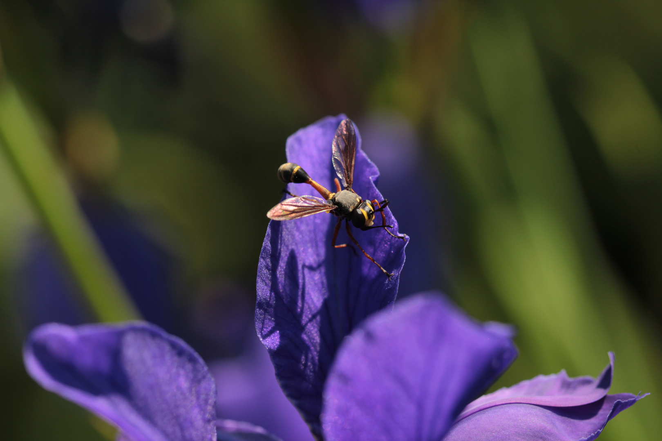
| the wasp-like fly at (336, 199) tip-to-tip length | 1.7 centimeters |
